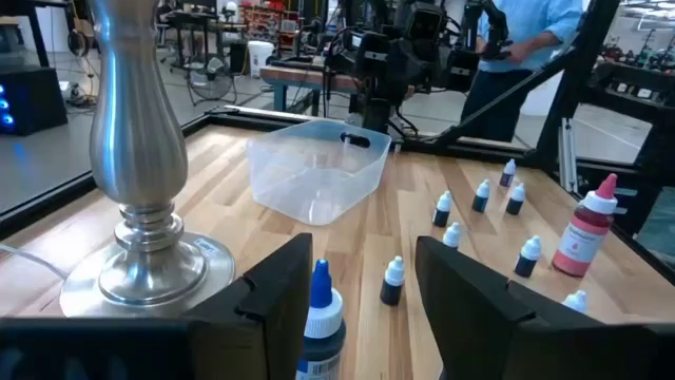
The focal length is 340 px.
Input: After a quarter turn to the left, which edge would the bottle at pixel (586,230) be closer to, the bottom or top?
Output: top
Input: If the bottle at pixel (586,230) drifted to the left in the image, would it gain clearance from the white cap at pixel (394,274)?
Output: no
